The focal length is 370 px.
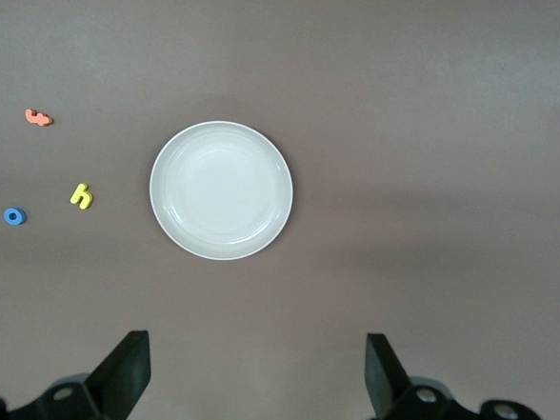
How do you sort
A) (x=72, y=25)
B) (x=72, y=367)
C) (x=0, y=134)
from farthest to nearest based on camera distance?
(x=72, y=367)
(x=0, y=134)
(x=72, y=25)

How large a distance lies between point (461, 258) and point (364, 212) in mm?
176

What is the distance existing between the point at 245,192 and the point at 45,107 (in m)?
0.297

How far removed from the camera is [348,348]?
610 mm

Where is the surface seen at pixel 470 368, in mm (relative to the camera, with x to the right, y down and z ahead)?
(327, 271, 623)

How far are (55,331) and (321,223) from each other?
45.9 centimetres

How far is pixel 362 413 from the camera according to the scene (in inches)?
25.42

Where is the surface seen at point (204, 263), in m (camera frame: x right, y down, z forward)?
(-0.116, 0.082, 0.567)

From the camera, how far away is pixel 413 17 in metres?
0.485

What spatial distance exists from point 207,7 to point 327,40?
0.163m

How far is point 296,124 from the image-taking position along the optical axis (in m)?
0.517

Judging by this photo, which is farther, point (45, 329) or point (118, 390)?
point (45, 329)

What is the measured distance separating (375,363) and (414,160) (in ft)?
1.486

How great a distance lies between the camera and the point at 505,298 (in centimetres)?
59.2

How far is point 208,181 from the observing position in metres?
0.530

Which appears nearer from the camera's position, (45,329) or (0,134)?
(0,134)

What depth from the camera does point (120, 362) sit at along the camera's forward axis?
0.124 metres

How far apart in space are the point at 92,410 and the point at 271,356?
54.3 centimetres

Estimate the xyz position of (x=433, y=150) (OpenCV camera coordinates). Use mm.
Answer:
(224, -87, 530)

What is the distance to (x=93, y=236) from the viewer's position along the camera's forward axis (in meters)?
0.553

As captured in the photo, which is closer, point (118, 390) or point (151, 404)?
point (118, 390)

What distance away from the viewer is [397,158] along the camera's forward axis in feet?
1.745

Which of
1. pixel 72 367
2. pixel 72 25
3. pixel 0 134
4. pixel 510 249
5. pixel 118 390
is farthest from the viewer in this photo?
pixel 72 367
